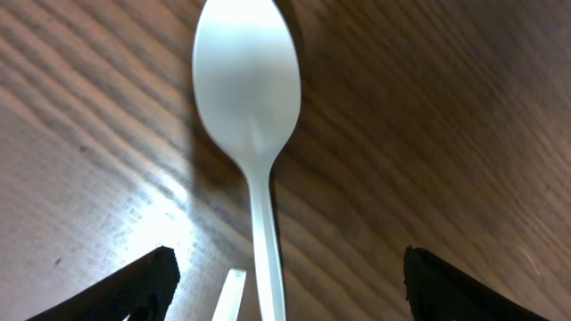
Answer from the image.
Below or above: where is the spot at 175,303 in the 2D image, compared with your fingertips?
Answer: below
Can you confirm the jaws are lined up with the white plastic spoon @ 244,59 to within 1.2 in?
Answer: no
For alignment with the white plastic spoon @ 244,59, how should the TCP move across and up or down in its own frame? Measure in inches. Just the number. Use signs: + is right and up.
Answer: (-0.6, 2.3)
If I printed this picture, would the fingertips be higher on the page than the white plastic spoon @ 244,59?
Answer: no
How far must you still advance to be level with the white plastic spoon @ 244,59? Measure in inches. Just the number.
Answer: 1.6
